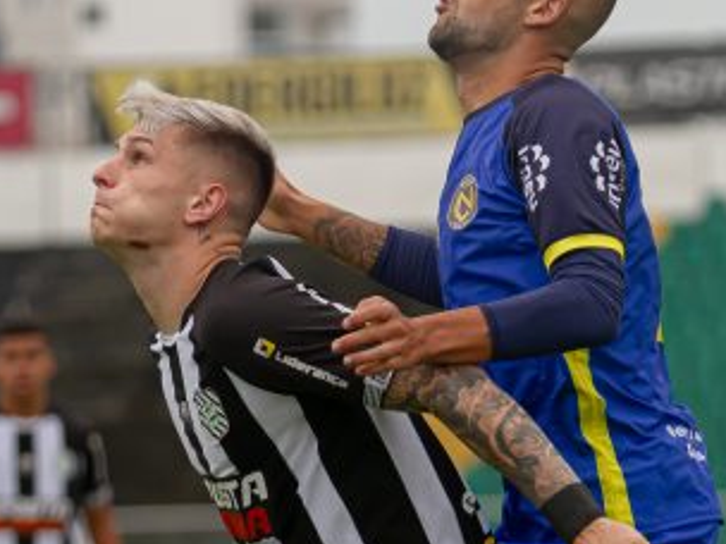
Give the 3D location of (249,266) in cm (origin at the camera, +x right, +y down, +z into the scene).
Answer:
(-24, -1, 681)

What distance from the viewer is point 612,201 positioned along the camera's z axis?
648cm

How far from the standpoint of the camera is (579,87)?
6687 mm

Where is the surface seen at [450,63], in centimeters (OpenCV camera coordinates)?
(19, -44, 693)

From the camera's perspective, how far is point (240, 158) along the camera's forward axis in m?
6.85

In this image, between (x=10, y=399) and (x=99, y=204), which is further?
(x=10, y=399)

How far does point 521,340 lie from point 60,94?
36.6 metres

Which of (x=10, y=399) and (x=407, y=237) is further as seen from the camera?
(x=10, y=399)

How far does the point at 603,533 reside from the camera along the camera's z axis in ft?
20.4

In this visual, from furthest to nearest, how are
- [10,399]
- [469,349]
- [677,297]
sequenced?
[677,297], [10,399], [469,349]

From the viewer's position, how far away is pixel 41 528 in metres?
13.9

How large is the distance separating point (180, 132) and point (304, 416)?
0.67 metres

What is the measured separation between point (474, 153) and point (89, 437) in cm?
754

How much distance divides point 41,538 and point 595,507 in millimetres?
7814

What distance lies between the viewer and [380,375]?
6274 mm

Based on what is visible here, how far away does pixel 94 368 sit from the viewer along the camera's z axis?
1461 inches

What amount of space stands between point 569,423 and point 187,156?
3.23 feet

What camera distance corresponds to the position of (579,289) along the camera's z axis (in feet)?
20.5

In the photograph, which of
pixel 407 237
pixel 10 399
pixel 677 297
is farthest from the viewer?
pixel 677 297

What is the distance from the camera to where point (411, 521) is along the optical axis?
263 inches

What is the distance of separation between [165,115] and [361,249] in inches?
27.9

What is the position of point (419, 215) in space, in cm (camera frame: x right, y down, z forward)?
(70, -70, 4040)

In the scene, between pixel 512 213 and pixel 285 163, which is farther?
pixel 285 163
